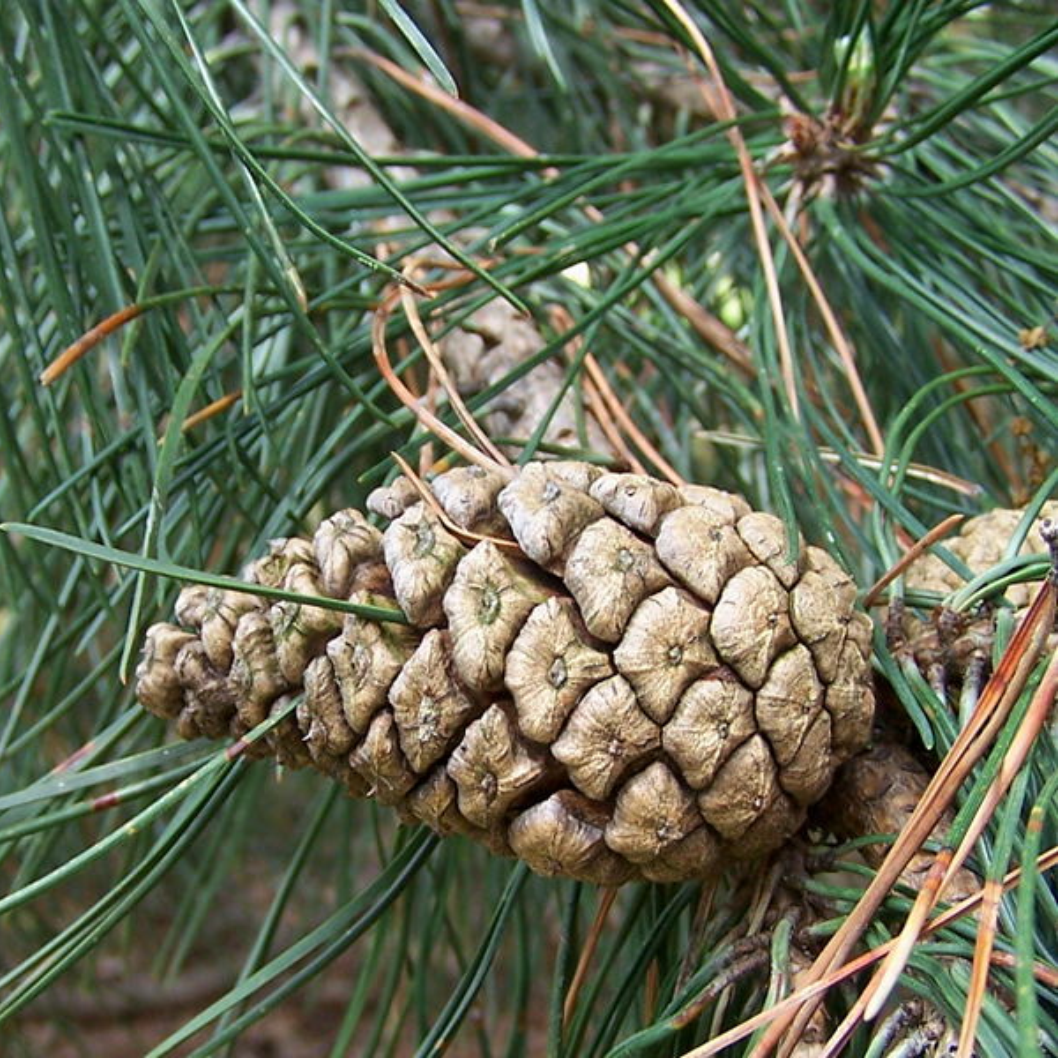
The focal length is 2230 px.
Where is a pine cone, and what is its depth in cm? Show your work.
Pixel: (545, 669)
Edge pixels: (149, 637), (868, 695)
Span in the image = √((868 − 149)² + (695 − 637)²) = 721 px
True span ≈ 6.1 cm
Distance from the camera = focal length × true span ÷ span in the image = 2230 × 6.1 ÷ 721 = 18.9 cm
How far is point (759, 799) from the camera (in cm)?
18.7
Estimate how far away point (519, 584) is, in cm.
18.9
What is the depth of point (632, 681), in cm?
18.5
